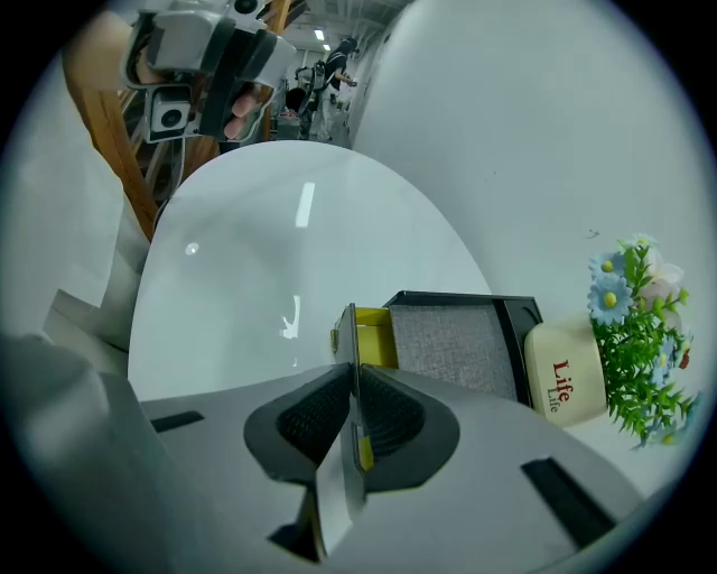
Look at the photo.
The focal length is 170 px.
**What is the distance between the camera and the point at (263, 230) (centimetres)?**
21 cm

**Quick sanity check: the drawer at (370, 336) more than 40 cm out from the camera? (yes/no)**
no

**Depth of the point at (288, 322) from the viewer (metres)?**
0.17 m

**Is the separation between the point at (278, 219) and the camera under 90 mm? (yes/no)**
no

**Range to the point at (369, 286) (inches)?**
9 in

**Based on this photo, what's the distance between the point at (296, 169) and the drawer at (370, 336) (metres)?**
0.35 m

